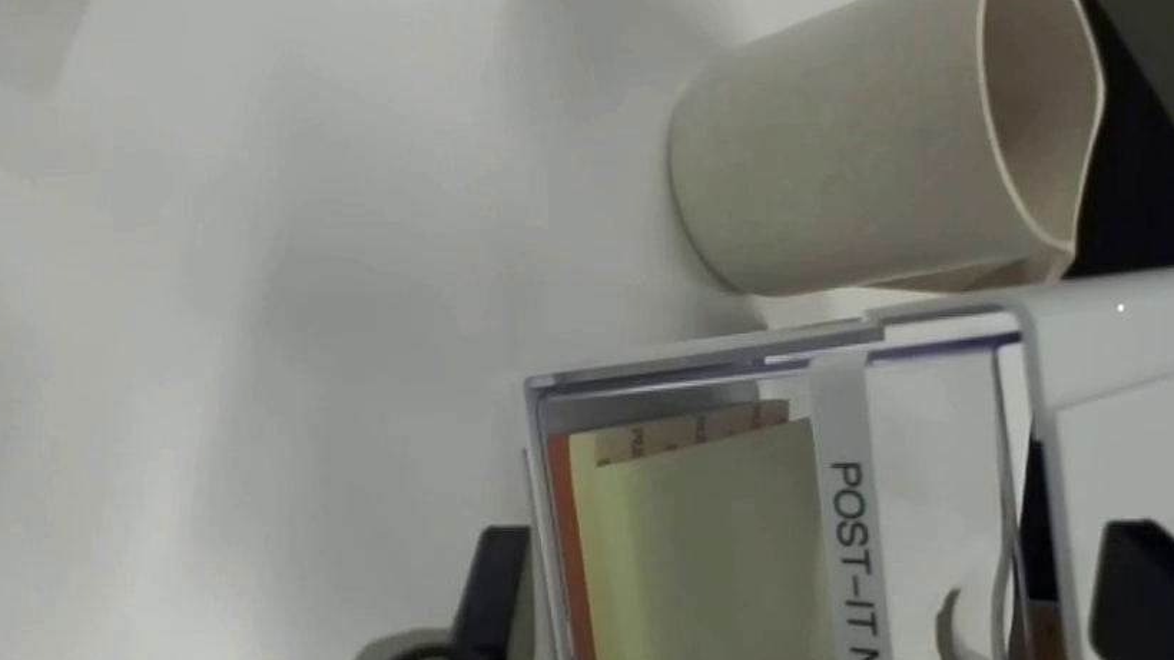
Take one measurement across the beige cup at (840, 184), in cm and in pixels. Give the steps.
Physical size ≈ 12.3 cm
Edges: (693, 243), (1101, 81)
Apparent size = sqrt((1101 - 693)^2 + (243 - 81)^2) = 439 px
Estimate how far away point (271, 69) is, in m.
0.23
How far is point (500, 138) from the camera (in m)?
0.27
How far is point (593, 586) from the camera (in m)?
0.26
